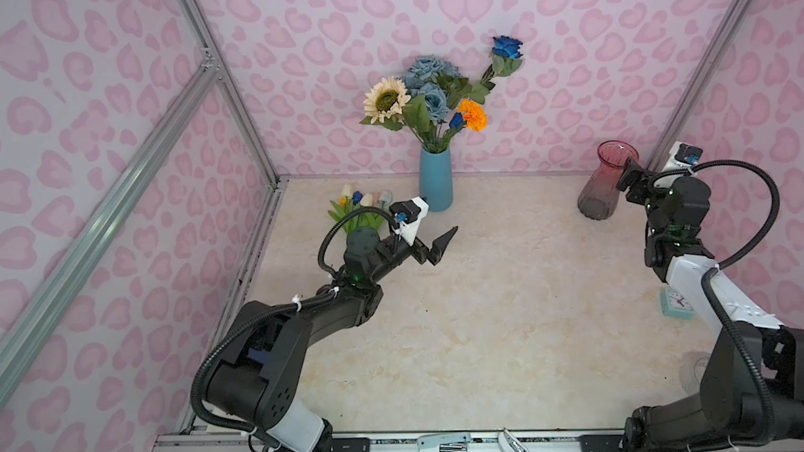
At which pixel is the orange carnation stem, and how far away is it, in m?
(475, 118), 0.869 m
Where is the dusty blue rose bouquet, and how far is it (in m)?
(439, 98), 0.888 m
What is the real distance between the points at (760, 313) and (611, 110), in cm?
73.5
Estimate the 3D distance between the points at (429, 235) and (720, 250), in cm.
73.6
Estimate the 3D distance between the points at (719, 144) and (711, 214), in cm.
17.6
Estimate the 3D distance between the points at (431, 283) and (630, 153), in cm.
60.3
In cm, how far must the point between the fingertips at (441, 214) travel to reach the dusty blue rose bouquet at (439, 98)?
26.7
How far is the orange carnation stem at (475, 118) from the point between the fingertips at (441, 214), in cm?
22.8
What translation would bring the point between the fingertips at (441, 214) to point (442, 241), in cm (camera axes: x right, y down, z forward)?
0.2, 5.1, -6.5
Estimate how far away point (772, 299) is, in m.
0.841
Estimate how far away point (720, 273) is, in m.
0.576
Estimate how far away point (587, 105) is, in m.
1.080
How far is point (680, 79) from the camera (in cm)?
102.4
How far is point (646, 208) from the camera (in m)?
0.757
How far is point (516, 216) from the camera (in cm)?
113.2
